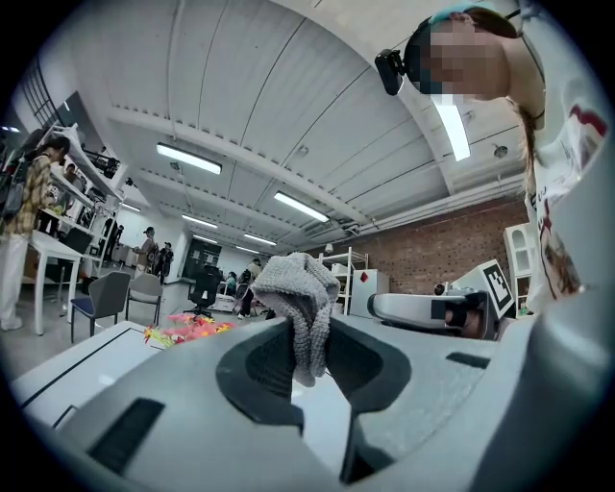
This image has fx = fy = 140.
**Distance from camera: which is greater, the point at 430,182 or the point at 283,191?**
point at 283,191

**distance from camera to the point at 240,128 (feet)? Leave out the unit.**
5.4

**how far between the point at 419,210 and the point at 430,182
I need it in feet. Leave out the unit.**
1.8

**Estimate the distance that separates the point at 283,191 and the point at 218,180. I need it in feet. Leave out the unit.**
5.0

**What's the as-the-crow-flies distance from the point at 290,192 to the point at 354,279 (feet)? Leave out the unit.**
7.4

**Estimate depth: the point at 290,192. I need it in feet. Leave out the unit.**
10.0

**Estimate the distance from the camera to the point at 218,180. I need it in feet. Leave out the unit.**
9.2

